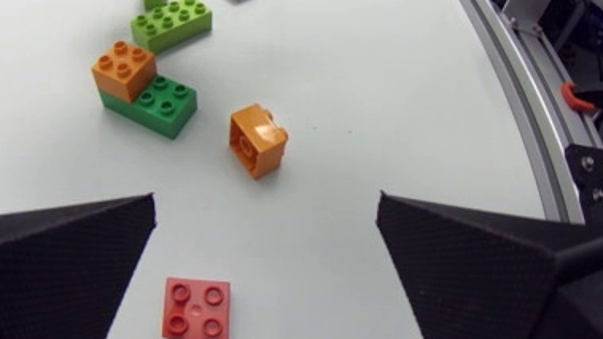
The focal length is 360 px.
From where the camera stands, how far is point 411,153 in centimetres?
25.6

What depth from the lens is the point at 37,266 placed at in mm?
52

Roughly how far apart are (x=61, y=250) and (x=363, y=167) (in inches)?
8.04

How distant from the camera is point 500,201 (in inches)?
9.80

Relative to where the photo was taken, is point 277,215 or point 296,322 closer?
point 296,322

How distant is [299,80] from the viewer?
10.74 inches

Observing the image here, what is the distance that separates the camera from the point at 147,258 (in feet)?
0.604

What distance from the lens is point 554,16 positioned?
1597 mm

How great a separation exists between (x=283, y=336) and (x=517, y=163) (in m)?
0.233

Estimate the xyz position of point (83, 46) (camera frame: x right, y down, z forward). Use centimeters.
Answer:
(-18.2, -9.8, 25.0)

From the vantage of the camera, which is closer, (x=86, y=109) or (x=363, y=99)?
(x=86, y=109)

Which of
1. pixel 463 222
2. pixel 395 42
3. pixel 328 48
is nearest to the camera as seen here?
pixel 463 222

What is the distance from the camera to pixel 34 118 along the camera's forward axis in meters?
0.209

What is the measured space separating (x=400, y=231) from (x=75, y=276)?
0.281 ft

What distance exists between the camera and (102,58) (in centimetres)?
19.9

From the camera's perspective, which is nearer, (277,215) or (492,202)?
(277,215)

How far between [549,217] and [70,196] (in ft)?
1.135

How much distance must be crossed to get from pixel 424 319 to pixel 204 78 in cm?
22.6

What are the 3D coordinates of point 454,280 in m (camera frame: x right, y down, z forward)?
(0.035, 0.027, 0.076)

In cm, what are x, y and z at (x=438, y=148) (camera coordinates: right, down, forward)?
(10.5, -1.3, 26.4)

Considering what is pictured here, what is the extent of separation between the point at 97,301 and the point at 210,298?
0.097 meters

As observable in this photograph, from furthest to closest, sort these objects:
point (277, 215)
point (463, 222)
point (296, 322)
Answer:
point (277, 215) > point (296, 322) > point (463, 222)

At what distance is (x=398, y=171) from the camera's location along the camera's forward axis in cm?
24.6
